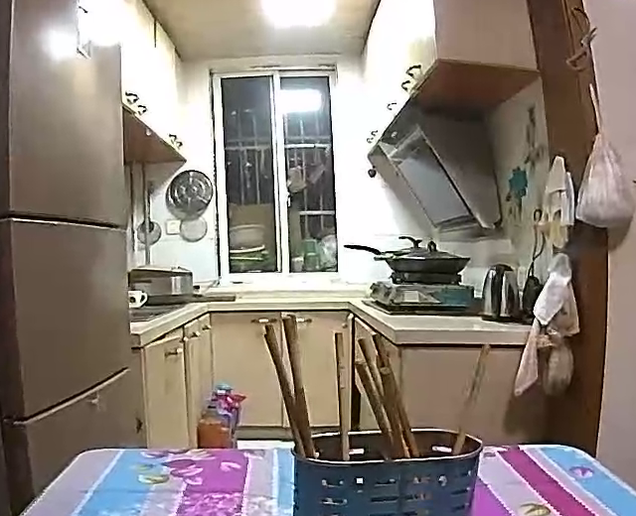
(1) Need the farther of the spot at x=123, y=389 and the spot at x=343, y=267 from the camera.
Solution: spot at x=343, y=267
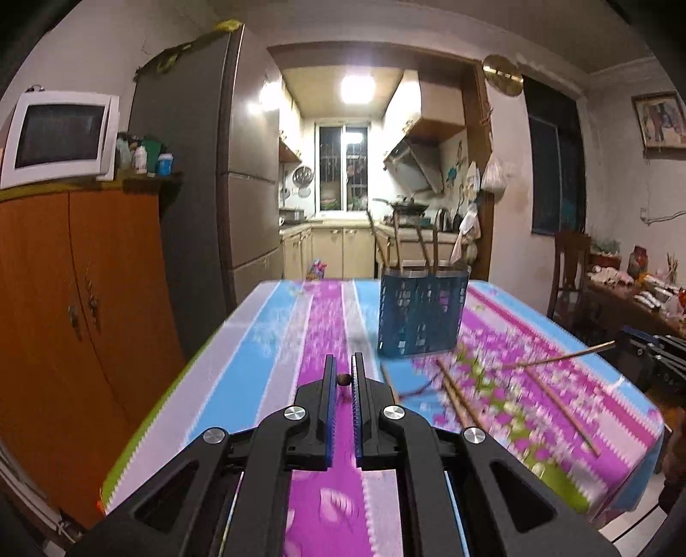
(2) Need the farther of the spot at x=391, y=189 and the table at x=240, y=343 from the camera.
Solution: spot at x=391, y=189
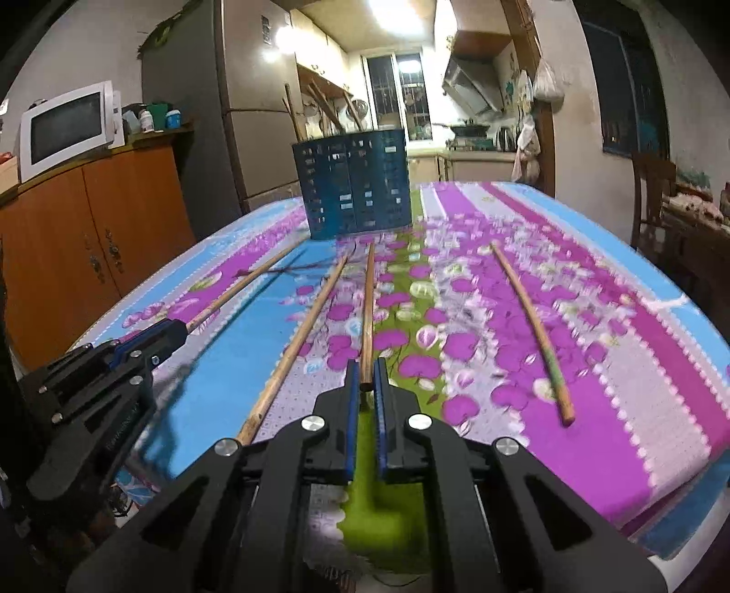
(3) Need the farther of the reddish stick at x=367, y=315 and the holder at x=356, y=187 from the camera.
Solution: holder
